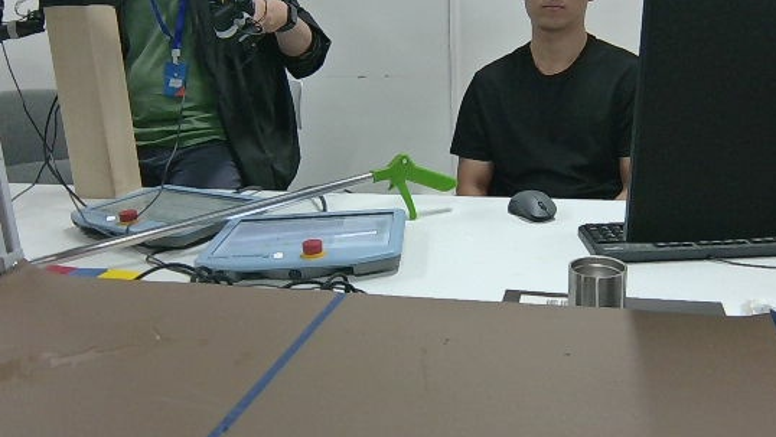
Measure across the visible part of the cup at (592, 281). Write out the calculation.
Real span ≈ 5.4 cm
Edge pixels: (569, 281), (625, 281)
Apparent span = 625 - 569 = 56 px
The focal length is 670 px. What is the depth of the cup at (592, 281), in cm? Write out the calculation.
Depth = focal length * real span / apparent span = 670 * 5.4 / 56 = 64.6 cm
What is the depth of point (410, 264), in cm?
98.6
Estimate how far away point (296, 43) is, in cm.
177.2
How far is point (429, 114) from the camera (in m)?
2.533
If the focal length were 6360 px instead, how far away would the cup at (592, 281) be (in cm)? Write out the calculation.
Depth = focal length * real span / apparent span = 6360 * 5.4 / 56 = 613.3 cm
